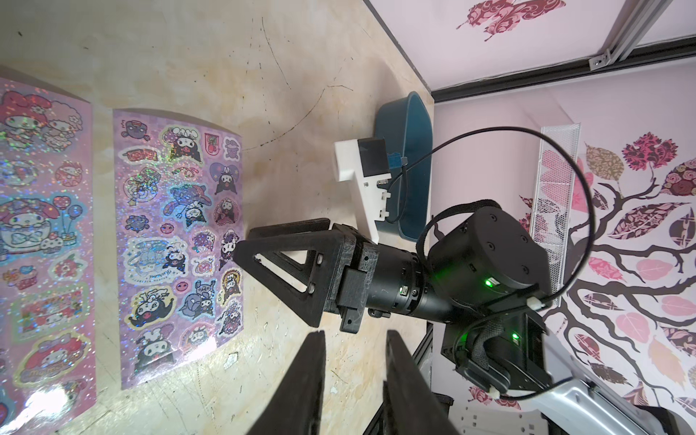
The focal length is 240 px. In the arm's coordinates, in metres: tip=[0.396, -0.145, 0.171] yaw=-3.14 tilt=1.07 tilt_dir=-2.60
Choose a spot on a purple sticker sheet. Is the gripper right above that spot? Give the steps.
Purple sticker sheet: pixel (177, 162)
Spot straight below the gripper: (175, 282)
Gap right in the picture ≈ 0.000 m
Gap up in the picture ≈ 0.082 m
Picture right, in the arm's axes = (cos(yaw), sin(yaw)) = (cos(-3.14), sin(-3.14)) = (-1.000, -0.002)
Picture up, in the arm's axes = (-sin(yaw), cos(yaw)) = (0.002, -1.000)
Move = gap right × picture right + gap up × picture up = 0.000 × (-1.000, -0.002) + 0.082 × (0.002, -1.000) = (0.000, -0.082) m
New position = tip + move = (0.396, -0.145) + (0.000, -0.082) = (0.396, -0.227) m
Distance to move = √(0.000² + (-0.082)²) = 0.082 m
Lined up (within 0.02 m)? 0.082 ≥ 0.02, so no
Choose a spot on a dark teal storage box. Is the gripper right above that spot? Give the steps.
Dark teal storage box: pixel (402, 124)
Spot straight below the gripper: (175, 282)
Gap right in the picture ≈ 0.291 m
Gap up in the picture ≈ 0.177 m
Picture right, in the arm's axes = (cos(yaw), sin(yaw)) = (cos(-3.14), sin(-3.14)) = (-1.000, -0.002)
Picture up, in the arm's axes = (-sin(yaw), cos(yaw)) = (0.002, -1.000)
Move = gap right × picture right + gap up × picture up = 0.291 × (-1.000, -0.002) + 0.177 × (0.002, -1.000) = (-0.291, -0.178) m
New position = tip + move = (0.396, -0.145) + (-0.291, -0.178) = (0.105, -0.323) m
Distance to move = √((-0.291)² + (-0.178)²) = 0.341 m
Lined up (within 0.02 m)? 0.341 ≥ 0.02, so no
